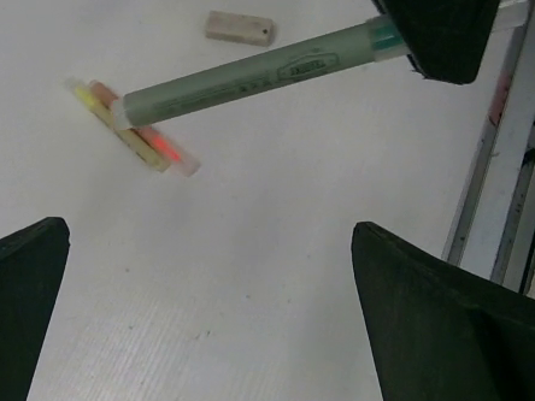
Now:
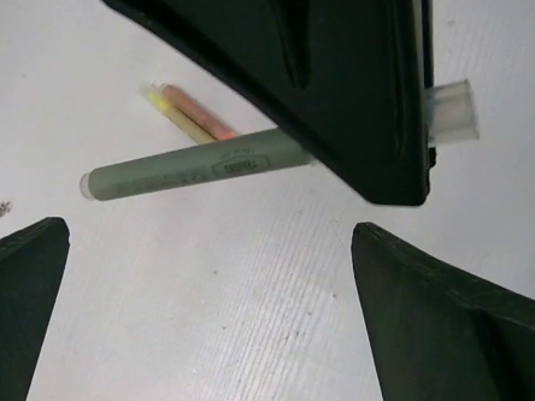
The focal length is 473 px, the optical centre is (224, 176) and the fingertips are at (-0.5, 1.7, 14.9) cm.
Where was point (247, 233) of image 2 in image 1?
[165, 232]
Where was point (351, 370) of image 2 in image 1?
[258, 371]
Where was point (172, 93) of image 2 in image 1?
[102, 91]
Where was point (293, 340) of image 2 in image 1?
[203, 340]
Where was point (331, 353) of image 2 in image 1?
[242, 354]
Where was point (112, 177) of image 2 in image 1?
[154, 96]
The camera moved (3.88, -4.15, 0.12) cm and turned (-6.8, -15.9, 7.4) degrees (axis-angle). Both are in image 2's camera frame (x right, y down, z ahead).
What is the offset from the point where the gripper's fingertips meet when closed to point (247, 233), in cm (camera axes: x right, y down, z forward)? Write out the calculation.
Match in image 1: (165, 232)
Lens distortion: small
With the camera's turn undone = (165, 232) rotated by (6.8, 15.9, -7.4) degrees = (301, 174)
Disparity in y = 174 - 233 = -59 px
Pixels from centre = 174 - 176 = -2 px
Depth = (focal length × move down - pixels from centre × move ahead) / disparity = (473 × (-4.15) - (-2) × 0.12) / (-59) = (-1962.95 - (-0.24)) / (-59) = -1962.71 / (-59) = 33.3 cm
Right of the camera = (x - centre x) × depth / focal length = (247 - 224) × 33.3 / 473 = 1.6 cm
Down from the camera = (y - centre y) × depth / focal length = (233 - 176) × 33.3 / 473 = 4.0 cm
Offset = (right, down, depth) - fingertips = (1.6, 4.0, 33.3) - (-0.5, 1.7, 14.9) = (2.1, 2.3, 18.4) cm
Is that point where the fingertips would close? no
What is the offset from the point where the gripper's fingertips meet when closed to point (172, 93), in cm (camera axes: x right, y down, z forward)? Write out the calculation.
Match in image 1: (102, 91)
Lens distortion: small
With the camera's turn undone = (102, 91) rotated by (6.8, 15.9, -7.4) degrees = (221, 43)
Disparity in y = 43 - 93 = -50 px
Pixels from centre = 43 - 176 = -133 px
Depth = (focal length × move down - pixels from centre × move ahead) / disparity = (473 × (-4.15) - (-133) × 0.12) / (-50) = (-1962.95 - (-15.96)) / (-50) = -1946.99 / (-50) = 38.9 cm
Right of the camera = (x - centre x) × depth / focal length = (172 - 224) × 38.9 / 473 = -4.3 cm
Down from the camera = (y - centre y) × depth / focal length = (93 - 176) × 38.9 / 473 = -6.8 cm
Offset = (right, down, depth) - fingertips = (-4.3, -6.8, 38.9) - (-0.5, 1.7, 14.9) = (-3.8, -8.5, 24.0) cm
Is that point where the fingertips would close? no
